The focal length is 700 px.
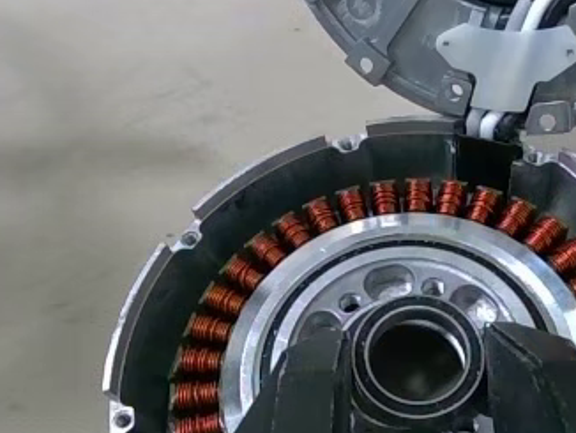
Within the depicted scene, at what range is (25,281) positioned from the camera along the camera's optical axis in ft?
0.535

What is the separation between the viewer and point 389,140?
129mm

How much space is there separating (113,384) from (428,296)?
5.1 cm

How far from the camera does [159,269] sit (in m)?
0.119

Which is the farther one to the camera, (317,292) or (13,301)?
(13,301)

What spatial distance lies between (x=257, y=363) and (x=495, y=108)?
5.9 centimetres

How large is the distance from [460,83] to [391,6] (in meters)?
0.018

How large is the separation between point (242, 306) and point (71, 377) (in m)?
0.048

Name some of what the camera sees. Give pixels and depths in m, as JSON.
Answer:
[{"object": "motor housing", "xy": [221, 350], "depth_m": 0.117}]

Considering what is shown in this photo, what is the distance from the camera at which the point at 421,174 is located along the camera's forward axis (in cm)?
13.1

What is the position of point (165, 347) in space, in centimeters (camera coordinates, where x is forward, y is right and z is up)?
(11.7, -2.0, -2.2)

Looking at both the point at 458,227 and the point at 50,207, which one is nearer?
the point at 458,227

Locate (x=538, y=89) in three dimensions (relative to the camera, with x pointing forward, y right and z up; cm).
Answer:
(11.7, 4.2, 2.1)

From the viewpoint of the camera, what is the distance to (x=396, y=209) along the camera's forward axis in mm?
127

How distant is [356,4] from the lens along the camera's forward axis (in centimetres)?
12.5

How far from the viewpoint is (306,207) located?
0.425 ft

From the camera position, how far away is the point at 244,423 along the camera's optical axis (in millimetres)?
74
